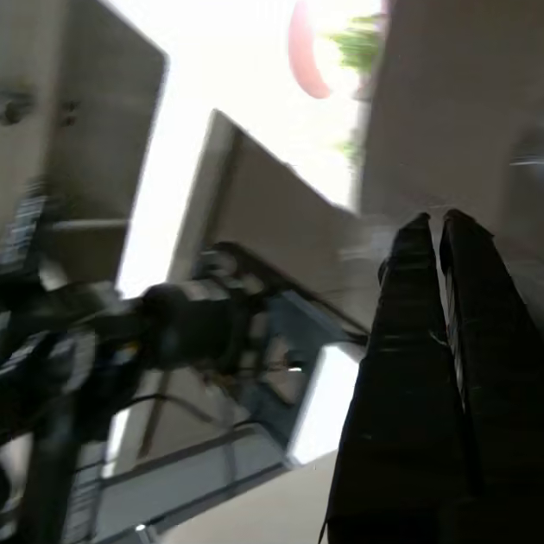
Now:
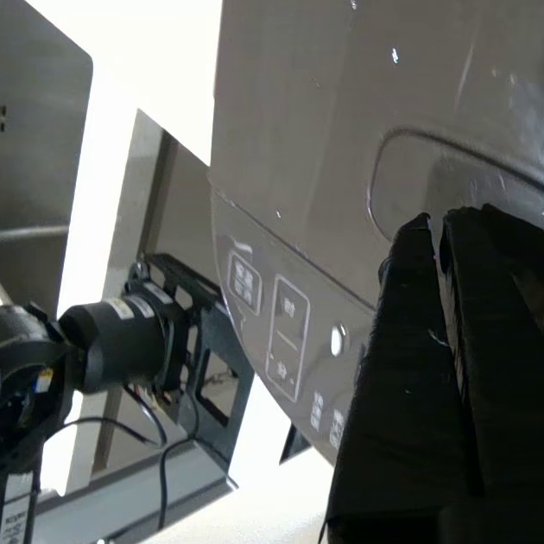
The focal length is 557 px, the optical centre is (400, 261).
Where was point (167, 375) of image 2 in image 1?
[230, 358]
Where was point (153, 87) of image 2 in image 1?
[232, 86]
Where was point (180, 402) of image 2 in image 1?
[244, 385]
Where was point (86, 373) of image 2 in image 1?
[162, 349]
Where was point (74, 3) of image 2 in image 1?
[158, 7]
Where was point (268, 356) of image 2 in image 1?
hidden
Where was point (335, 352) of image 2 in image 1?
hidden
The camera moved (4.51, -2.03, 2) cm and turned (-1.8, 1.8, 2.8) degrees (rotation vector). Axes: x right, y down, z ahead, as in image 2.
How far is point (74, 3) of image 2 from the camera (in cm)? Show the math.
In image 1: (158, 7)
Lens distortion: small
With the camera's turn undone = (158, 7) rotated by (1.8, -1.8, -2.8) degrees = (120, -5)
Disparity in x = 120 - 74 = 46 px
Pixels from centre = 120 - 400 = -280 px
Depth = (focal length · move right - pixels from centre · move ahead) / disparity = (557 · 4.51 - (-280) · 2) / 46 = (2512.07 - (-560)) / 46 = 3072.07 / 46 = 66.8 cm
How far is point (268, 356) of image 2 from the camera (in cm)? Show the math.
In image 1: hidden, so can't triangulate
Estimated depth ≈ 21.7 cm
